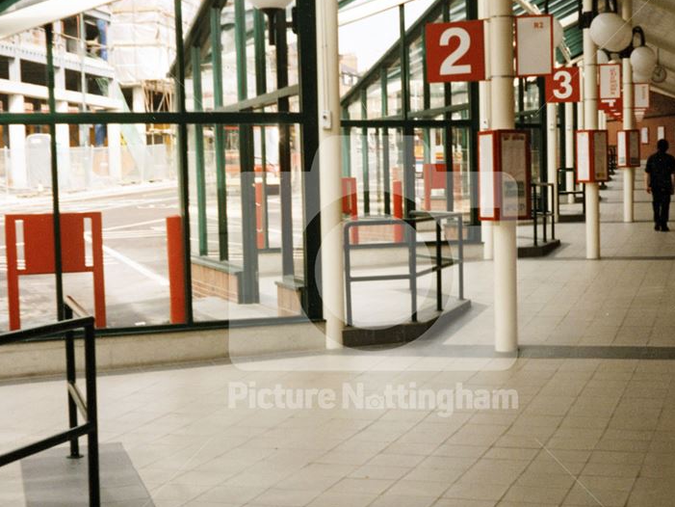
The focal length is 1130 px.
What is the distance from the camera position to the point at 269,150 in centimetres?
1084

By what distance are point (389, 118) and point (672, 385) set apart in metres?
9.69

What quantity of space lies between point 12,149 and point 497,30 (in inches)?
160

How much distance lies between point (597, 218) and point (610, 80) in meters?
2.15

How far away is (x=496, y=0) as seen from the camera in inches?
363

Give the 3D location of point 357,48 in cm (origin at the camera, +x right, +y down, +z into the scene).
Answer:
(30, -303, 1686)

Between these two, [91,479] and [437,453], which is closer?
[91,479]

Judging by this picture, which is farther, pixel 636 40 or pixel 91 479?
pixel 636 40

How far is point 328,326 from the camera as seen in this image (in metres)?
9.96

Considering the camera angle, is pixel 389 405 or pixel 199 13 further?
pixel 199 13

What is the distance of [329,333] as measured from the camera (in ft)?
32.7

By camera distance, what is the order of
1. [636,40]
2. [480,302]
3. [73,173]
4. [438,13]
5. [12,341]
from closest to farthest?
[12,341], [73,173], [480,302], [438,13], [636,40]

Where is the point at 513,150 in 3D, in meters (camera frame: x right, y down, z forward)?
(1.42, -0.83, 9.11)

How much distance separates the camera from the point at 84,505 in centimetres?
565

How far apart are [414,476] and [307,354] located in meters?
3.94

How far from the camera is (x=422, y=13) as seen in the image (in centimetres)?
1743

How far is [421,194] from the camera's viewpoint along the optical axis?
57.9 ft

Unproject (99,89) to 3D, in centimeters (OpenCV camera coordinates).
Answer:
(-200, -138, 963)

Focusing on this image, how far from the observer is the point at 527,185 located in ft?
30.0

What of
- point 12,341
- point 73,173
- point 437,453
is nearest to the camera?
point 12,341

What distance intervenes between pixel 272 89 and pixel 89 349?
19.5 feet

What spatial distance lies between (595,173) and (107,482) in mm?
11429

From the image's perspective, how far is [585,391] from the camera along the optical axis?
7.79 m
